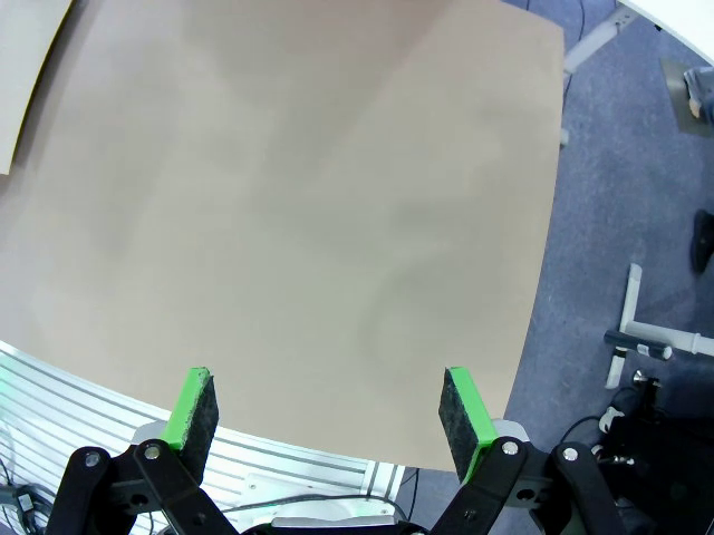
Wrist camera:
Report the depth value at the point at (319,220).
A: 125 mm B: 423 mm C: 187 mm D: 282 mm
B: 423 mm
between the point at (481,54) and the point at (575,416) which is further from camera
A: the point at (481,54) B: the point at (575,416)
B: the point at (575,416)
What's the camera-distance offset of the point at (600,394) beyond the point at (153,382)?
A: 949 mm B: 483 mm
A: 949 mm
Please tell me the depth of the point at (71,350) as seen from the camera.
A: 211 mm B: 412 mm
B: 412 mm
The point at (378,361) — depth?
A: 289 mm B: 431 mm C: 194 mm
B: 431 mm
